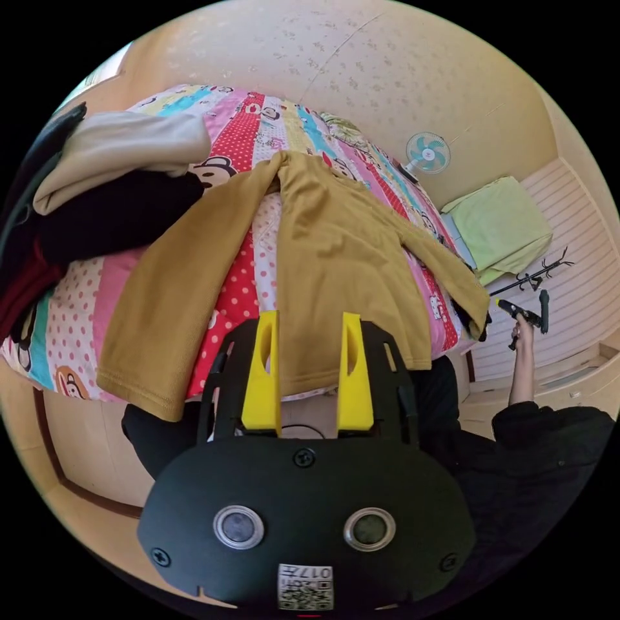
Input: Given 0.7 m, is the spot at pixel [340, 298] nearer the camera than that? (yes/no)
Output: yes
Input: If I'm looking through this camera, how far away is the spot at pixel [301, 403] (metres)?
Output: roughly 0.851 m
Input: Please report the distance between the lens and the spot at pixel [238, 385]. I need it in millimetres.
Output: roughly 73 mm
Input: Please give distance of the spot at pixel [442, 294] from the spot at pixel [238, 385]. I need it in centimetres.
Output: roughly 74.9 cm
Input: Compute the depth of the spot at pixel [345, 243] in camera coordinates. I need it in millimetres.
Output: roughly 353 mm
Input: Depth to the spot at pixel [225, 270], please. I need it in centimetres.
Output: roughly 21.2 cm
